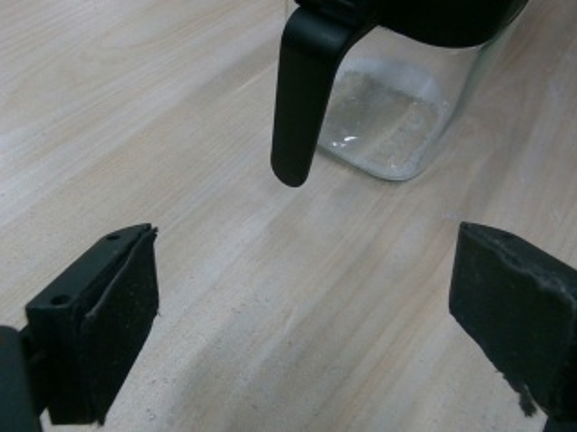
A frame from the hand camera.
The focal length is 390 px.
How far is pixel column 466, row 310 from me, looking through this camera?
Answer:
about 0.092 meters
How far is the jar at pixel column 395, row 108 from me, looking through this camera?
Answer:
about 0.196 meters
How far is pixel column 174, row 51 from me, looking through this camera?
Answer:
about 0.215 meters
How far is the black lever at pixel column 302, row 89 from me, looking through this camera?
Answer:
about 0.114 meters
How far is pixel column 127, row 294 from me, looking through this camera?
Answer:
about 0.076 meters
